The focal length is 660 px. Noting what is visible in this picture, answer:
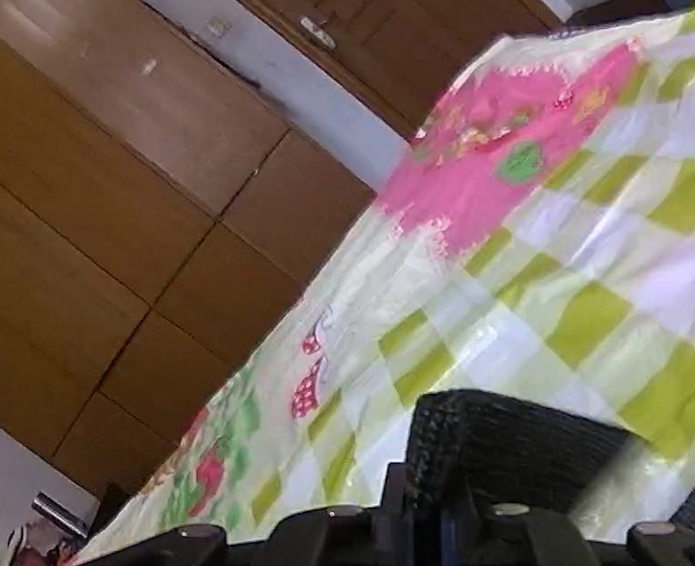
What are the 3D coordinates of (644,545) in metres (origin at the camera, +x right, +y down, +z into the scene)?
(0.038, 0.034, 0.075)

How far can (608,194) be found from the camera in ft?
1.64

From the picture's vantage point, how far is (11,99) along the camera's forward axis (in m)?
2.15

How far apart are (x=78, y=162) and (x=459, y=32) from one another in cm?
164.2

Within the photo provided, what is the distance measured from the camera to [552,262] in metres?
0.50

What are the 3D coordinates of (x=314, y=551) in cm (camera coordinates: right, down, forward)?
(-0.5, 3.4, 8.1)

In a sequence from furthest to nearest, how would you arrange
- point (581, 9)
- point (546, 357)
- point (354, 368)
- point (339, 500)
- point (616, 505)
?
point (581, 9) > point (354, 368) > point (339, 500) > point (546, 357) > point (616, 505)

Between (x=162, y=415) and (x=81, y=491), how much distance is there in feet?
1.60

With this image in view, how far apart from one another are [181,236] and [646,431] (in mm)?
2171

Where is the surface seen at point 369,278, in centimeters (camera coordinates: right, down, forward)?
(2.9, -0.6, 89.5)

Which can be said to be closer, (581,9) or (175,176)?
(175,176)

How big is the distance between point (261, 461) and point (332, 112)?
2.21 m

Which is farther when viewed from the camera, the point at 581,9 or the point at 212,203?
the point at 581,9

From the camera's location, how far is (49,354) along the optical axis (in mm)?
2396

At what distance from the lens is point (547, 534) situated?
8.4 centimetres

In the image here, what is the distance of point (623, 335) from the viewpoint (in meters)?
0.37

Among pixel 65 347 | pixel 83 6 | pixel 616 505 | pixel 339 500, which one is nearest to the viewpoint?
pixel 616 505

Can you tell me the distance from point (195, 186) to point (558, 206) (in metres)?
1.90

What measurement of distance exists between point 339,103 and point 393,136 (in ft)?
0.89

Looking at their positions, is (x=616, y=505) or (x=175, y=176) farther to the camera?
(x=175, y=176)

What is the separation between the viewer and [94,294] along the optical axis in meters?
2.36

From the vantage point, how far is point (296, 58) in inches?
106.48

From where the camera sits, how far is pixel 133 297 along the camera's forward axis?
2.37 meters
